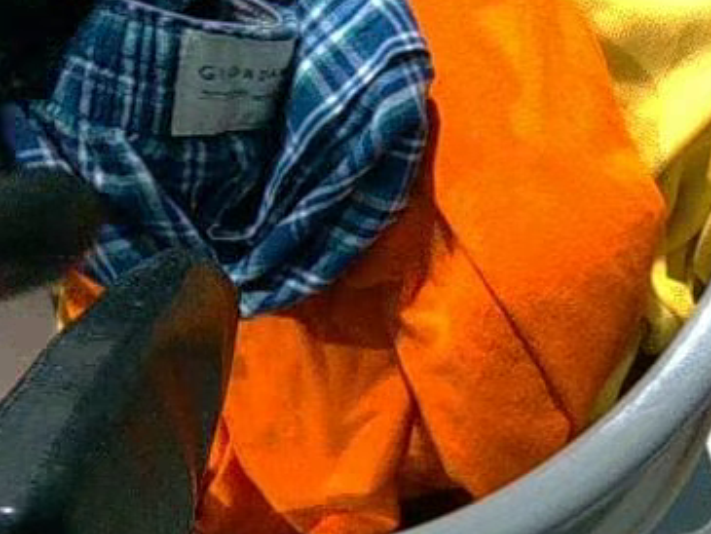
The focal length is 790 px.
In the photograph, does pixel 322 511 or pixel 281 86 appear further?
pixel 322 511

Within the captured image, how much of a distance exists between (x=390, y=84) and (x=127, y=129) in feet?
0.218

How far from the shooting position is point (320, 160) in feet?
0.689

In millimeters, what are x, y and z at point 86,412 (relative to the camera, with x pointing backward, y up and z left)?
(-67, -12, 22)

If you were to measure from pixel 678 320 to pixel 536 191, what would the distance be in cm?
6.5

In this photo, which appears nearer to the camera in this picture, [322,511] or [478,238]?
[478,238]

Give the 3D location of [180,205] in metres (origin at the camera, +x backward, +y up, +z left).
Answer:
(-0.212, 0.016, 0.046)

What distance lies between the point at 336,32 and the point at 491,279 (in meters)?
0.078

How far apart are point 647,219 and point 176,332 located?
0.544 feet

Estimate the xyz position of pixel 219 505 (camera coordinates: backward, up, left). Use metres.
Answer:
(-0.289, -0.087, 0.049)

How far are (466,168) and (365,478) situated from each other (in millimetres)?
103

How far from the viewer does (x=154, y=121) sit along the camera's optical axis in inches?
7.91

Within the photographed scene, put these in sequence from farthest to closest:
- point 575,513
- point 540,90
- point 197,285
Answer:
point 540,90
point 575,513
point 197,285

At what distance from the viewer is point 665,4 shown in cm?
22.3

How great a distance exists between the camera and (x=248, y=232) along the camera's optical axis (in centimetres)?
22.2

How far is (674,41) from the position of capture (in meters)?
0.224

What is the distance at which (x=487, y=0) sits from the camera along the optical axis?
0.223 meters

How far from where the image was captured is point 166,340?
80 mm

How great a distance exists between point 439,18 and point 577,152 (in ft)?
0.183

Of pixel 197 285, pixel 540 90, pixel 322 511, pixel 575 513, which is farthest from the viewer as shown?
pixel 322 511

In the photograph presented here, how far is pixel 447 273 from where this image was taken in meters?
0.219

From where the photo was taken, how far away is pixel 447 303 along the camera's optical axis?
22.0 centimetres

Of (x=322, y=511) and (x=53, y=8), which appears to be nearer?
(x=53, y=8)
